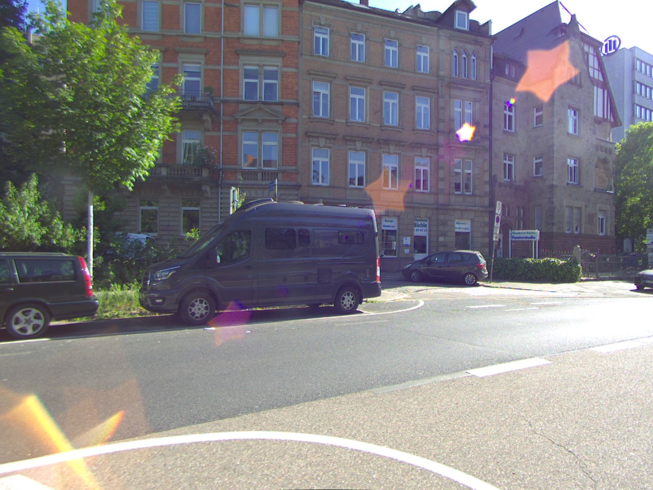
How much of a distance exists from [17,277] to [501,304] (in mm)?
12565

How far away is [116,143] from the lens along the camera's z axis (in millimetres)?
9335

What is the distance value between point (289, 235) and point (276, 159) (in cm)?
1471

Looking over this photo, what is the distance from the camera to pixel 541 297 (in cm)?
1503

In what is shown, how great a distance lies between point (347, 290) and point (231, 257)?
10.1 feet

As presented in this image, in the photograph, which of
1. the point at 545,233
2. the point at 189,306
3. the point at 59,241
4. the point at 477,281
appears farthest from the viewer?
the point at 545,233

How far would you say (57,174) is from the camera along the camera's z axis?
961 centimetres

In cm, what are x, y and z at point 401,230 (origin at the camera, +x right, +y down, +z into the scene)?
(482, -90, 2581)

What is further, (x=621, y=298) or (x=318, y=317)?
(x=621, y=298)

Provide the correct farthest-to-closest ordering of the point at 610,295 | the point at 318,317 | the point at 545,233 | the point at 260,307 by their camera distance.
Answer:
the point at 545,233 > the point at 610,295 > the point at 318,317 > the point at 260,307

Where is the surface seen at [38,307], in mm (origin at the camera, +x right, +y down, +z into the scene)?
(-5072, 1058, 7090)

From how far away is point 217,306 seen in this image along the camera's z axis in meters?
8.64

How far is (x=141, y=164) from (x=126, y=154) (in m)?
0.57

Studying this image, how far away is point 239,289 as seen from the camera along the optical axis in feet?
29.0

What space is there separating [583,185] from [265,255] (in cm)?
3026

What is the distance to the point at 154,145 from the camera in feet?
31.0

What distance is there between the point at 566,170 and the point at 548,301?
20.2 metres

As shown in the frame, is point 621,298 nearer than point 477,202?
Yes

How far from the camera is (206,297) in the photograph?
8456 mm

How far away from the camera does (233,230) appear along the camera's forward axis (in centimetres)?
887

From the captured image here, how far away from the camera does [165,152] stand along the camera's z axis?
2321 centimetres

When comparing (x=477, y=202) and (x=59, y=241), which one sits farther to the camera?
(x=477, y=202)

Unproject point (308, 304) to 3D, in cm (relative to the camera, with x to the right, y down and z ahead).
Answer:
(-44, 139, 977)
